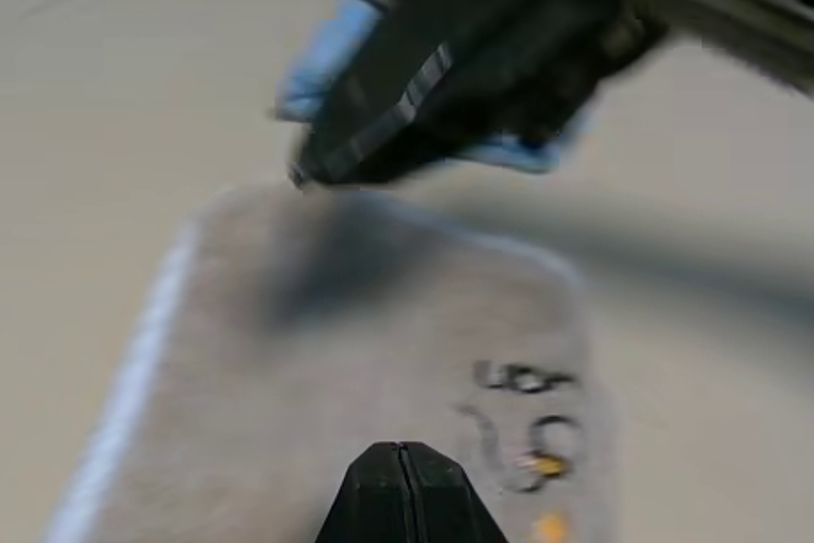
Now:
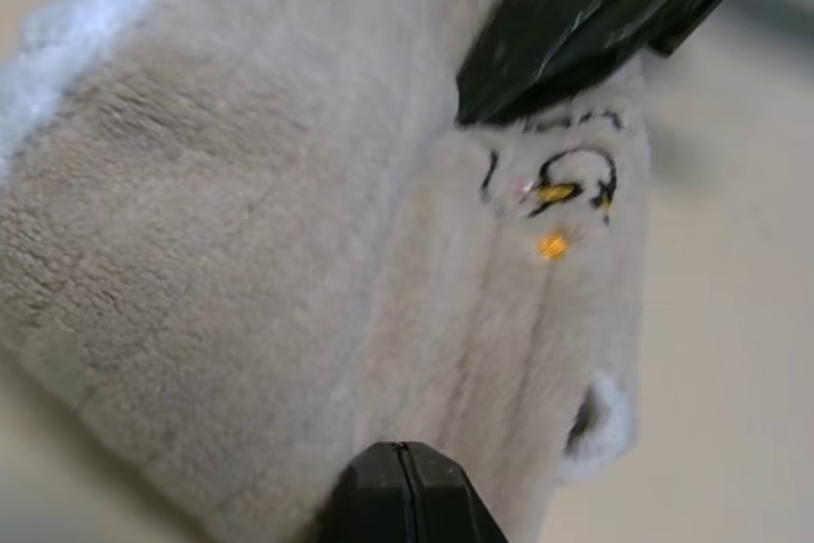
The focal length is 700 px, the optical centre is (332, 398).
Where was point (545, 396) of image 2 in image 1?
out of view
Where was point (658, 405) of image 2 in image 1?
out of view
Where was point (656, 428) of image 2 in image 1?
out of view
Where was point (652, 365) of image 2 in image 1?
out of view
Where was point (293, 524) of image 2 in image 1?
out of view
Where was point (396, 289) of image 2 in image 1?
out of view
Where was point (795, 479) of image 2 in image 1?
out of view
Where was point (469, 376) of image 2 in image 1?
out of view
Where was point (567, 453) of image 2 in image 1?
out of view
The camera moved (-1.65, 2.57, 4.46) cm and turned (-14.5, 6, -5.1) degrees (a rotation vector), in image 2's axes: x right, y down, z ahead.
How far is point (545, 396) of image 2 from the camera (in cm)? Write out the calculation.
Same point in image 1: out of view, so can't triangulate
Estimated depth ≈ 11.8 cm
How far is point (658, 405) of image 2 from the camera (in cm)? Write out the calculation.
Same point in image 1: out of view, so can't triangulate
Estimated depth ≈ 15.4 cm
